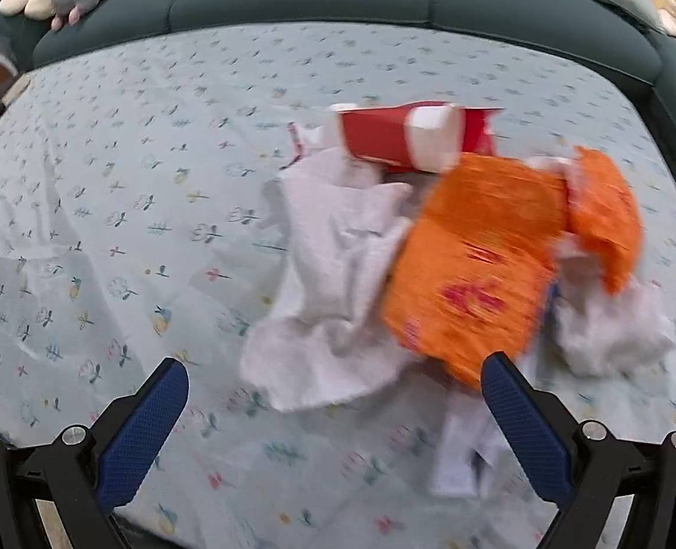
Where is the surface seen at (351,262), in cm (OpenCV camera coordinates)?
(0.7, -0.7, 20.4)

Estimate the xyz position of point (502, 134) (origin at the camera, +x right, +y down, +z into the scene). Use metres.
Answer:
(0.155, -0.129, 0.296)

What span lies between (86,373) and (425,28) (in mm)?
912

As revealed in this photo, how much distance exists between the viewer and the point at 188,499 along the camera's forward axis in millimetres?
169

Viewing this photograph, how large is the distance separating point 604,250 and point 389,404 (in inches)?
6.40

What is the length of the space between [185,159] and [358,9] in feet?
2.206

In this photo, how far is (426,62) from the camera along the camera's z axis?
359 millimetres

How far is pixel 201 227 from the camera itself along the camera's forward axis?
258 millimetres

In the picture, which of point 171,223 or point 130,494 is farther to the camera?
point 171,223

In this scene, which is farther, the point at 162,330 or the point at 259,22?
the point at 259,22

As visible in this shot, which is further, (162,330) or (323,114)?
(323,114)

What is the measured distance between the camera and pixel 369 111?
0.206 metres

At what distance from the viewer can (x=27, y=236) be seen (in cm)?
26.4

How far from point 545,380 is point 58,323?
35.4 cm

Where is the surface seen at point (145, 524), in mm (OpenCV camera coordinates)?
(-116, 156, 158)

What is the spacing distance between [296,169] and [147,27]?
99.2 cm

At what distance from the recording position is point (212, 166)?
289mm

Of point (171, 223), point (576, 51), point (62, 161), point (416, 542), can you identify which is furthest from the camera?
point (576, 51)

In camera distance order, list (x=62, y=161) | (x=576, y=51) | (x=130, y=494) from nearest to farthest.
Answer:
(x=130, y=494) < (x=62, y=161) < (x=576, y=51)

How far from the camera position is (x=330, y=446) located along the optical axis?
18.6 cm

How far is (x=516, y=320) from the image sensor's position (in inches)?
6.35

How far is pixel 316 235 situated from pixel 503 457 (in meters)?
0.169

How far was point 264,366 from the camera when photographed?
0.164 m
